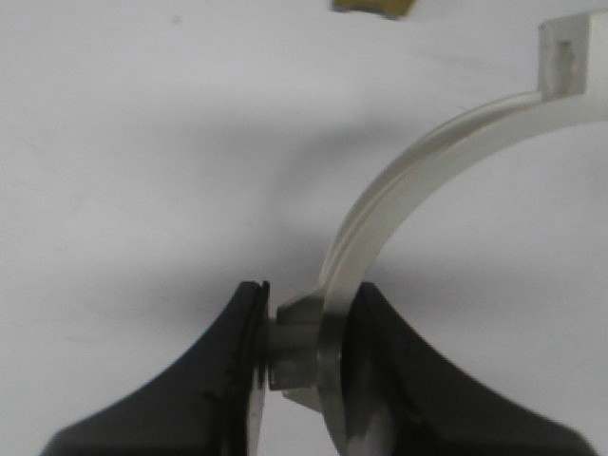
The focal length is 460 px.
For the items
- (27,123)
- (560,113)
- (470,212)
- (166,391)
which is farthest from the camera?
(470,212)

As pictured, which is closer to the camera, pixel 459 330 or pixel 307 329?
pixel 307 329

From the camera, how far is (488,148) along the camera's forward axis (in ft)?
0.328

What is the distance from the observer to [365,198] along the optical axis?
121mm

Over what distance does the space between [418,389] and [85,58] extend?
0.637 ft

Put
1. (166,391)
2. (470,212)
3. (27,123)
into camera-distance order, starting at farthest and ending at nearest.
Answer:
(470,212), (27,123), (166,391)

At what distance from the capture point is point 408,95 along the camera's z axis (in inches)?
8.59

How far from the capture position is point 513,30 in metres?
0.222

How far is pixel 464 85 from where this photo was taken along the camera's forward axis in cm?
22.1

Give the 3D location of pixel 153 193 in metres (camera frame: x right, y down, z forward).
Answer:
(-0.067, -0.006, 0.208)

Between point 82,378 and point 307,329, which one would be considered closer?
point 307,329

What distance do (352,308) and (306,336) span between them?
0.014 meters

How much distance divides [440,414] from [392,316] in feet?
0.122

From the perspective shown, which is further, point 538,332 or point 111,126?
point 538,332

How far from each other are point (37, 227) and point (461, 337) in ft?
0.661

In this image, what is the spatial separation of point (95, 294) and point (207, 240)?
5.4cm

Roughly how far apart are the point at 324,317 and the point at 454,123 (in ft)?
0.187

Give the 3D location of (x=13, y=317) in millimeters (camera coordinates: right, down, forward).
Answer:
(-127, 48, 205)

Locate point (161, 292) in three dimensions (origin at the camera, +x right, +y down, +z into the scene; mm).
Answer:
(-65, 39, 211)

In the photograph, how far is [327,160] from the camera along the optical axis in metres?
0.216

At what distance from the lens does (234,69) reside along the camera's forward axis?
0.209 meters

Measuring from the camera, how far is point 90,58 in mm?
202

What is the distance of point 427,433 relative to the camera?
0.061 meters
